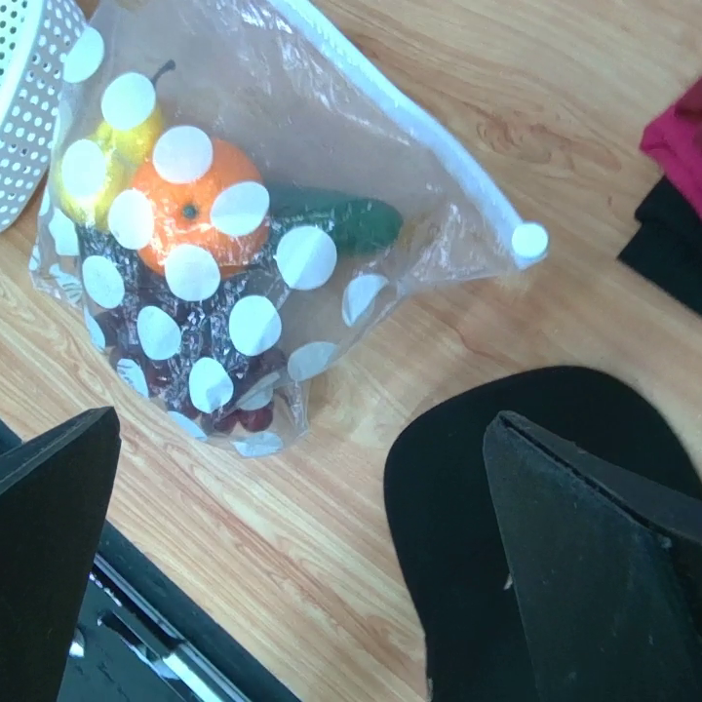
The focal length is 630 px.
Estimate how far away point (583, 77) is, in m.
0.35
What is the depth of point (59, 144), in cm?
33.2
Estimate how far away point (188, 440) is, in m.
0.43
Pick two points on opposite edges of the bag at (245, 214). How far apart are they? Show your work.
True size ≈ 21.2 cm
Edges: (77, 42), (363, 335)
Apparent size = √((363 - 77)² + (335 - 42)²) = 409 px
